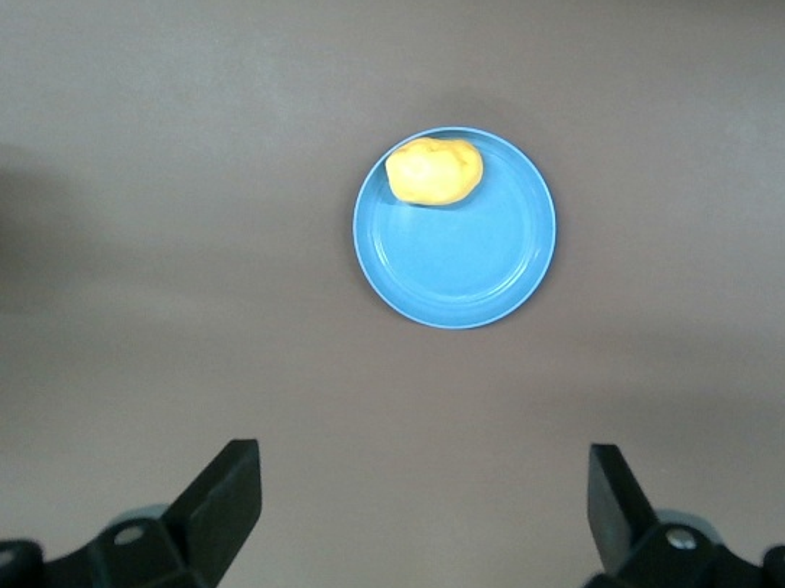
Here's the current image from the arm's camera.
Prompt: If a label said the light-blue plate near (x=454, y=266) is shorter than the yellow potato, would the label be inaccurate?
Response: yes

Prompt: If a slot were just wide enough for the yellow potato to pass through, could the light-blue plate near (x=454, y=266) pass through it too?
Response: no

